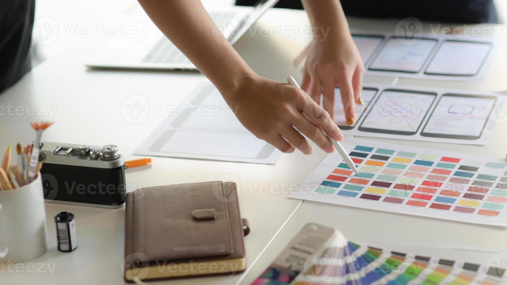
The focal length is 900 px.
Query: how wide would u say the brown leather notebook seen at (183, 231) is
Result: Around 5.2 inches across.
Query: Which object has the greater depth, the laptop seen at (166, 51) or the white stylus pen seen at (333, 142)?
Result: The laptop is deeper.
